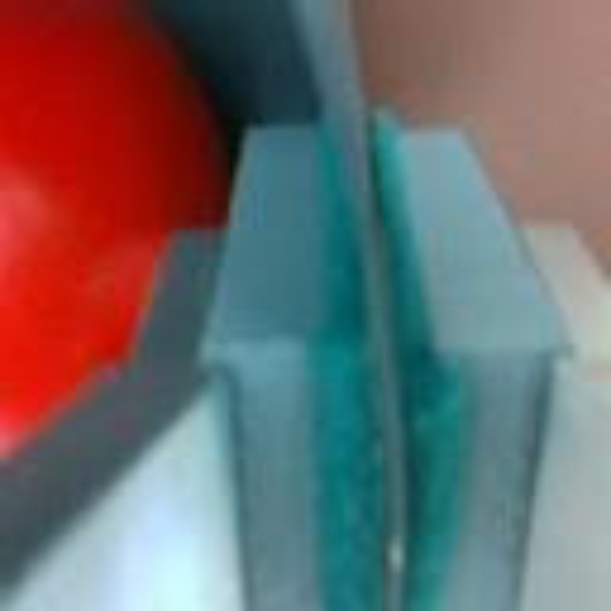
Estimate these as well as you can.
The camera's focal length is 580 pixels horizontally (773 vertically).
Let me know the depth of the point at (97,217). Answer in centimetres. roughly 9.3 cm
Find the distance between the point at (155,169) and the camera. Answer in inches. roughly 3.8 in
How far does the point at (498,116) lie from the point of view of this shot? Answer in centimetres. roughly 12.4 cm
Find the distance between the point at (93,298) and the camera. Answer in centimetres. roughly 9.4 cm
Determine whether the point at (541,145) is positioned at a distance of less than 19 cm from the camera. yes
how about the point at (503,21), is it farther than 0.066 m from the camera yes
